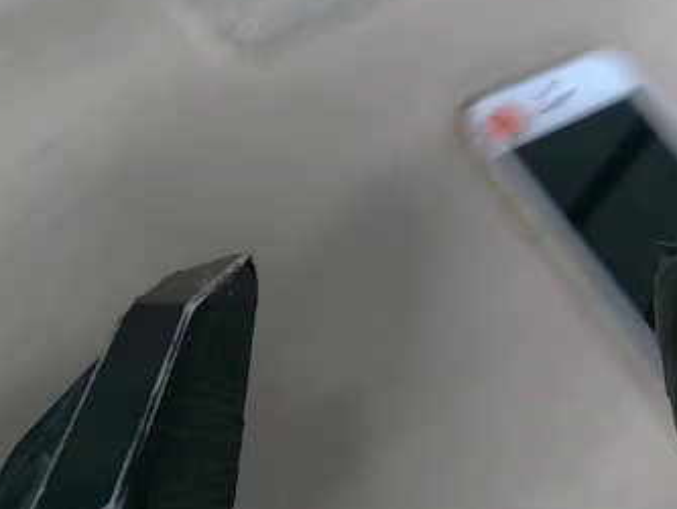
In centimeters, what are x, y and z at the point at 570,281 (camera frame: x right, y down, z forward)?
(5.4, 0.6, 18.4)

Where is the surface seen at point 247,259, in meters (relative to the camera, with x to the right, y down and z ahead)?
(-0.011, 0.001, 0.099)

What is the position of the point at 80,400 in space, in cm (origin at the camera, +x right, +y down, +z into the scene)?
(-2.2, 1.2, 6.9)

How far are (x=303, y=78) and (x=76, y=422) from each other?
148 millimetres

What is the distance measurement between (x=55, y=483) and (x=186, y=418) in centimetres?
1.3

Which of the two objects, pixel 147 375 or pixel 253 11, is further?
pixel 253 11

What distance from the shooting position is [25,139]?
0.179 m

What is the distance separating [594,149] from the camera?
20.6cm

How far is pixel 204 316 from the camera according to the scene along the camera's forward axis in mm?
79

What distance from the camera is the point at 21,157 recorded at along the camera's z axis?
176 millimetres

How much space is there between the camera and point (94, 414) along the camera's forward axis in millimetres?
68

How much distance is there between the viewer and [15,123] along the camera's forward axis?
0.181 m

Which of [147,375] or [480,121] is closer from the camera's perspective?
[147,375]

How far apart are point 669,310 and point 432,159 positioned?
0.106 meters

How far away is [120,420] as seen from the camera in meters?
0.067

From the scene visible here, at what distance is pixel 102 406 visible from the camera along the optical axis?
68 mm

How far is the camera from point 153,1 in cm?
20.5

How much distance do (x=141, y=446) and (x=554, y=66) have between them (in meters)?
0.184

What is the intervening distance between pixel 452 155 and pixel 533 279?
1.47 inches

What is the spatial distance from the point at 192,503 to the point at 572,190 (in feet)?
0.485
